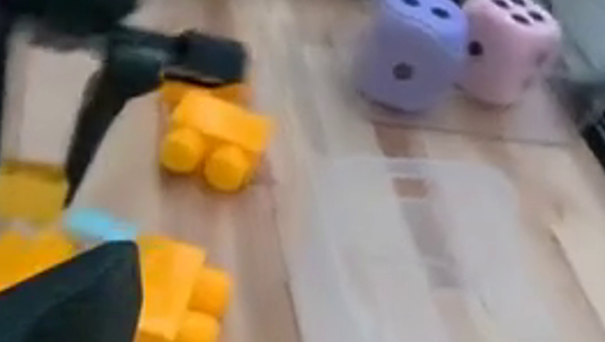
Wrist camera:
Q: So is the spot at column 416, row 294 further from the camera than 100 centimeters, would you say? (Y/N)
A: N
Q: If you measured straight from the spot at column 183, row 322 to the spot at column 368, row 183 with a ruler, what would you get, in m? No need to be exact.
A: Just about 0.21 meters.
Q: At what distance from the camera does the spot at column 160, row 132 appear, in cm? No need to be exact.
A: 54 centimeters or so.
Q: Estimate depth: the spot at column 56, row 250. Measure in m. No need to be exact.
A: I'd say 0.41 meters.
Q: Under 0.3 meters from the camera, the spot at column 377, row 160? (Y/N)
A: N
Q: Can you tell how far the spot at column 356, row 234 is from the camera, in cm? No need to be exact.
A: Roughly 52 centimeters from the viewpoint.
